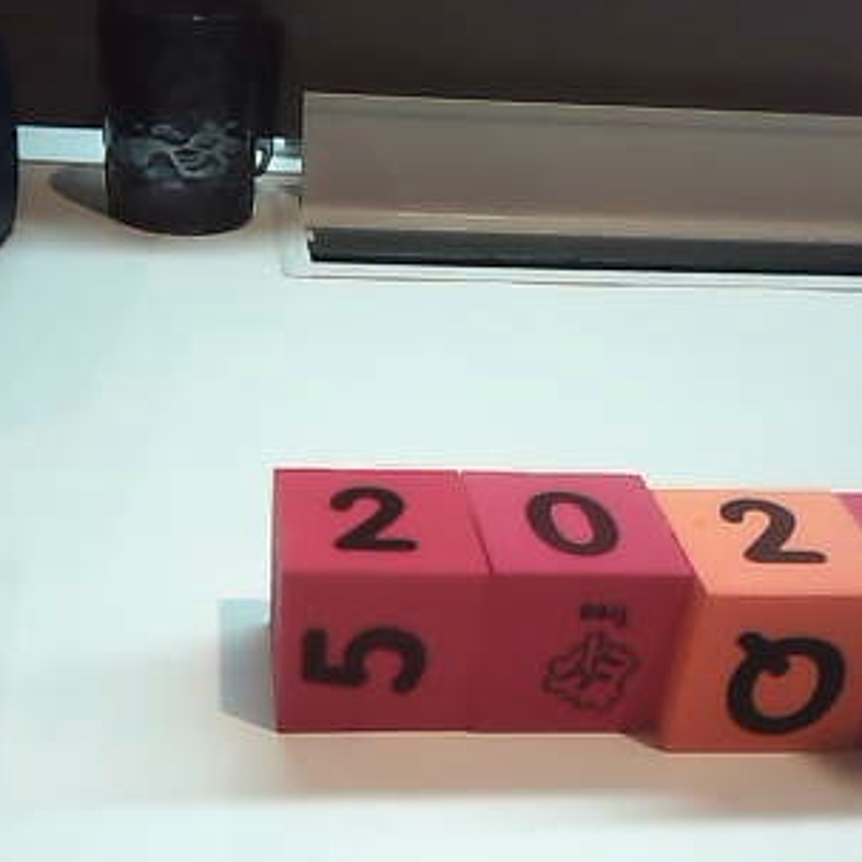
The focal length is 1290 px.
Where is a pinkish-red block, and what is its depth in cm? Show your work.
Location: (376, 553)
Edges: (378, 470), (378, 729)
Apparent size = 729 - 470 = 259 px
Physical size ~ 6.8 cm
Depth = focal length * physical size / apparent size = 1290 * 6.8 / 259 = 33.9 cm
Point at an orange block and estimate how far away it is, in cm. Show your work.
Location: (795, 604)
Edges: (782, 493), (782, 749)
Apparent size = 749 - 493 = 256 px
Physical size ~ 6.8 cm
Depth = focal length * physical size / apparent size = 1290 * 6.8 / 256 = 34.3 cm
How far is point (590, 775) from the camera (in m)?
0.326
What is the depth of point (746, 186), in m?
0.702
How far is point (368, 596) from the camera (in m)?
0.309
